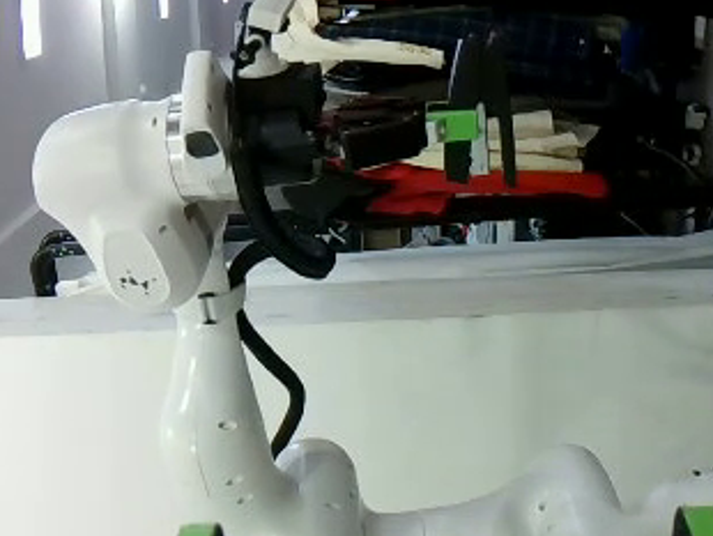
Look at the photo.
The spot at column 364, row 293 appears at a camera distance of 2149 millimeters.
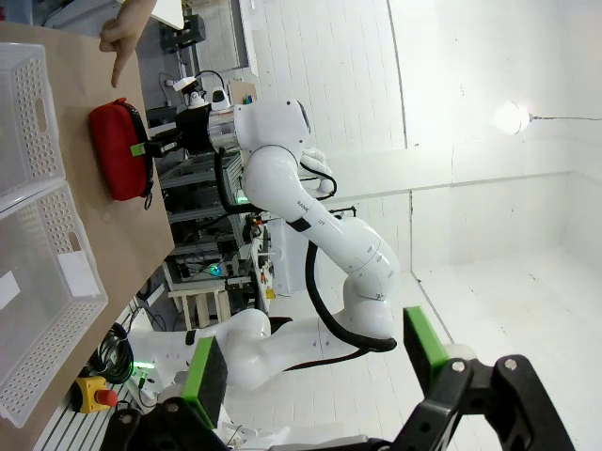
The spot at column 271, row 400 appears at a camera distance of 3117 millimeters.
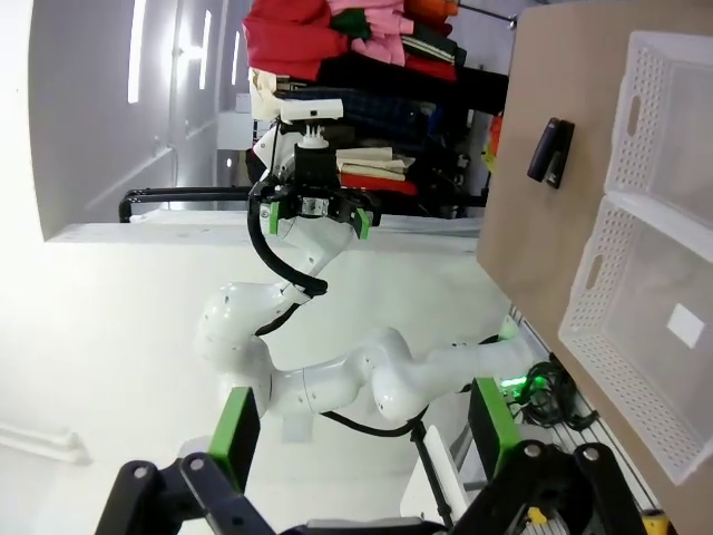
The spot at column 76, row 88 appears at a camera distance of 1651 millimeters.
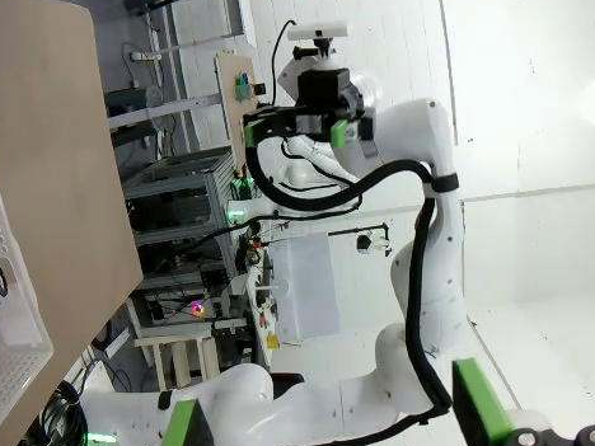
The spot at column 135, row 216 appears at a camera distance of 2722 millimeters.
